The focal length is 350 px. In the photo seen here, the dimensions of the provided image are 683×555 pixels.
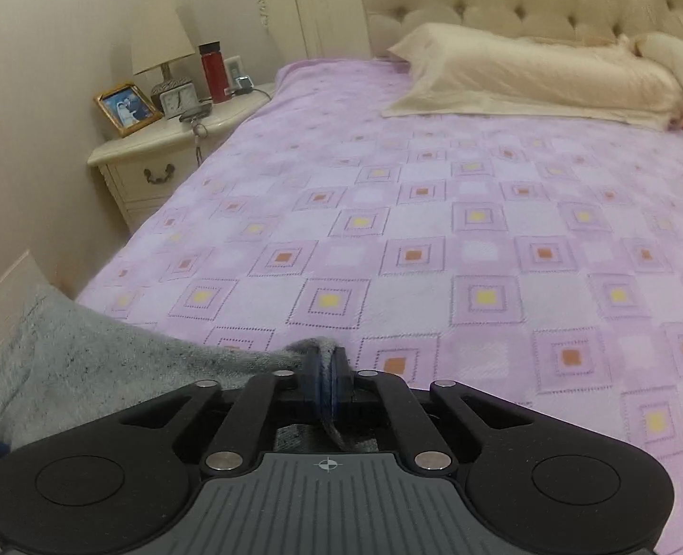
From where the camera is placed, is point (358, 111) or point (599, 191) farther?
point (358, 111)

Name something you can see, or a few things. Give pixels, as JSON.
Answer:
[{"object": "pants", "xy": [94, 363]}]

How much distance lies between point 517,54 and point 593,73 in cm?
16.2

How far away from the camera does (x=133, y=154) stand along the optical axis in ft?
2.456

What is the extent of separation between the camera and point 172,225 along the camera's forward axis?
345 millimetres

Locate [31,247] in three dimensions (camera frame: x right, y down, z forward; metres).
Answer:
(-0.803, -0.076, 0.631)

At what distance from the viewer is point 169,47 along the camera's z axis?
2.608ft

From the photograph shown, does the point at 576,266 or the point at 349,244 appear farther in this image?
the point at 349,244

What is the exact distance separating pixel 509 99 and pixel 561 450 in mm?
584

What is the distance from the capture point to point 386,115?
488 mm

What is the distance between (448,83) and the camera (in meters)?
0.484

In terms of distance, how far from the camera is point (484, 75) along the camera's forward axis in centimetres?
47.0

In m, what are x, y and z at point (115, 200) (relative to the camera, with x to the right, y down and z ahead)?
(-0.677, -0.232, 0.869)

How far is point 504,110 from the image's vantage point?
0.458 meters

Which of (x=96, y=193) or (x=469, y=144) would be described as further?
(x=96, y=193)

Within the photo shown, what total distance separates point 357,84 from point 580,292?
27.40 inches

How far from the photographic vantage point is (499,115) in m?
0.442

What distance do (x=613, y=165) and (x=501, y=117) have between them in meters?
0.192
